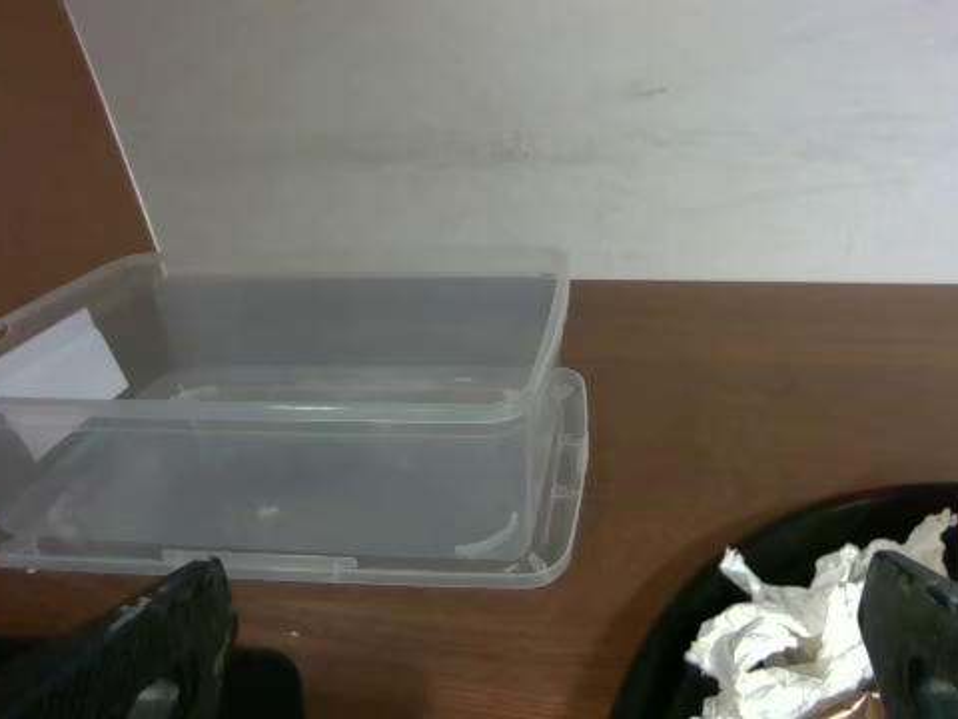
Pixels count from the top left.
Horizontally, is the paper at (779,648) on the left of the gripper? True or false?

false

In image coordinates, must the black tray at (895,506) move up or down to reach the paper at (779,648)?

down

So in this frame, is the gripper off to the left or the right of the black tray at (895,506)?

left

Would the fingertips go beyond being level with the paper at (779,648) if the gripper moved 17 cm the way it points? True or false?

true

